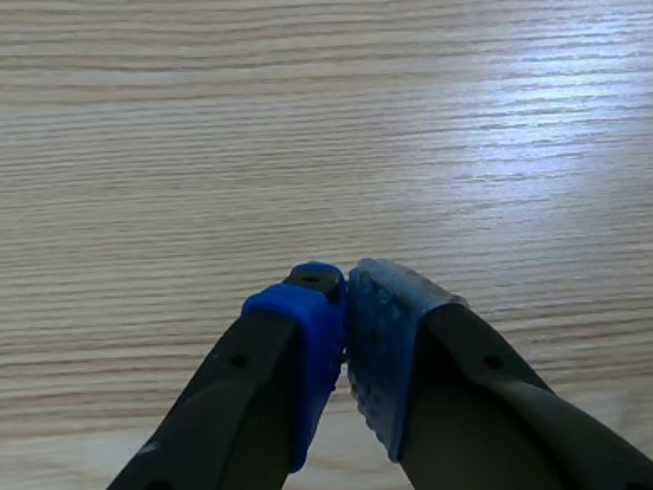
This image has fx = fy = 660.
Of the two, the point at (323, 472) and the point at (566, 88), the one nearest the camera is the point at (323, 472).
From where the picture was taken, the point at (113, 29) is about 18 centimeters away.
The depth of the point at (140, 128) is 18 centimeters.
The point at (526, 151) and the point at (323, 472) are 10 centimeters apart.
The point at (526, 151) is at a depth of 18 centimeters.
